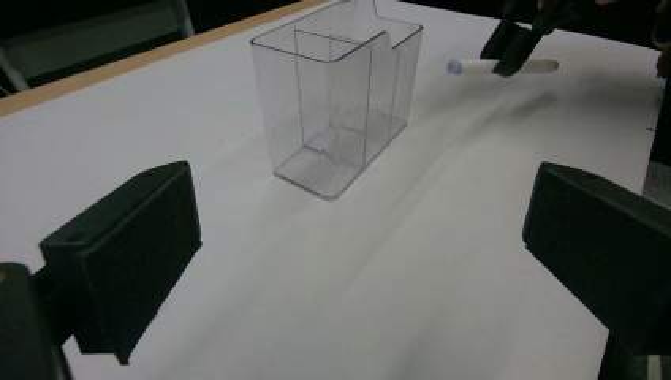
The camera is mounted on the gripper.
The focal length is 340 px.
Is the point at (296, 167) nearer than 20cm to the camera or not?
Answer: no
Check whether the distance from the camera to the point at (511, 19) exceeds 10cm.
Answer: yes
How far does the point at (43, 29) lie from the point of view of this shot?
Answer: 137.6cm
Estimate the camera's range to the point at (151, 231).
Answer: 7.1cm
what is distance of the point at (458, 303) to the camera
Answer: 18.9cm
